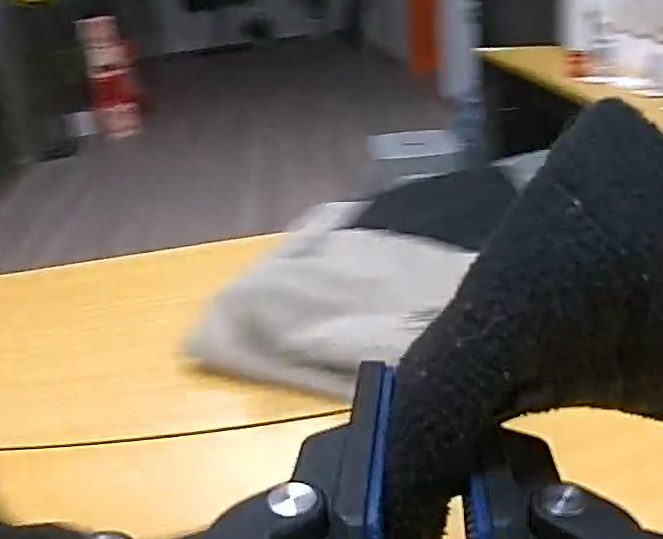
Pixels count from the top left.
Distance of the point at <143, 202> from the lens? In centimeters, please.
333.0 cm.

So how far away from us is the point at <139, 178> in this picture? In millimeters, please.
3717 mm.

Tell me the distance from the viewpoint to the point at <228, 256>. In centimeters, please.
80.1 cm.

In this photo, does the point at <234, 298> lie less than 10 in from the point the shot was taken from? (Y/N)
N.

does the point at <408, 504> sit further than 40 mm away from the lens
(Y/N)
Y.

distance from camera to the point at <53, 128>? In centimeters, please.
457.3 cm.

